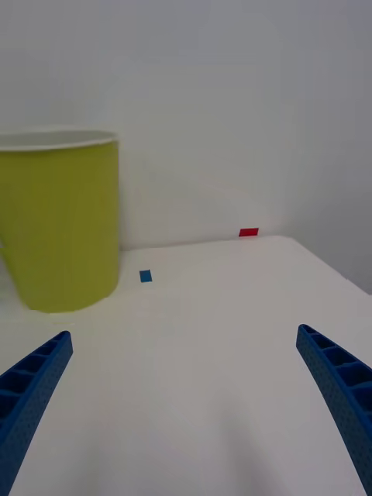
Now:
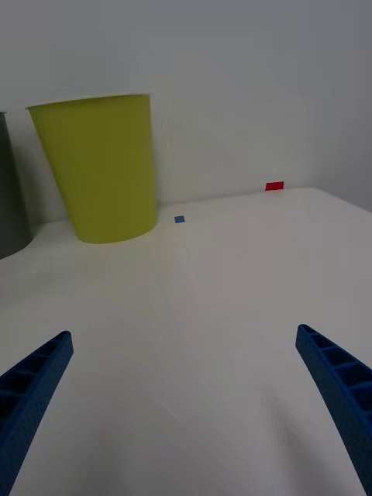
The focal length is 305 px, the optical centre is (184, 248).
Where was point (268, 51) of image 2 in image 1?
[254, 94]
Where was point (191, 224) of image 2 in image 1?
[159, 284]
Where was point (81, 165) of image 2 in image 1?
[28, 224]
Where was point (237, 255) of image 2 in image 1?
[217, 344]
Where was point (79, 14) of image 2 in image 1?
[33, 23]
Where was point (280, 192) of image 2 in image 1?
[254, 239]
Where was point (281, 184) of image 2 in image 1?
[256, 230]
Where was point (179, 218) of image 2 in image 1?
[145, 274]
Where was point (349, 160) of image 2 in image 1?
[324, 210]
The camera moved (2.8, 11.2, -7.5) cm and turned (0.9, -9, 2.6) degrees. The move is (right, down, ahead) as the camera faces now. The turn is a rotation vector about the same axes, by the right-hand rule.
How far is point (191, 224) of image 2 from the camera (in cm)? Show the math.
In image 1: (159, 284)
Lens distortion: small
Without the rotation = (159, 284) rotated by (-0.9, 9, -2.6) degrees = (209, 289)
Disparity in y = 289 − 224 = 65 px
Pixels from centre = 289 − 248 = 41 px
Depth = (focal length × move down − pixels from centre × move ahead) ÷ disparity = (305 × 11.2 − 41 × (-7.5)) ÷ 65 = (3416 − (-307.5)) ÷ 65 = 3723.5 ÷ 65 = 57.3 cm
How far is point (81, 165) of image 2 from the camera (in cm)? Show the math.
In image 1: (28, 224)
Lens distortion: small
Without the rotation = (28, 224) rotated by (-0.9, 9, -2.6) degrees = (84, 236)
Disparity in y = 236 − 165 = 71 px
Pixels from centre = 236 − 248 = -12 px
Depth = (focal length × move down − pixels from centre × move ahead) ÷ disparity = (305 × 11.2 − (-12) × (-7.5)) ÷ 71 = (3416 − 90) ÷ 71 = 3326 ÷ 71 = 46.8 cm
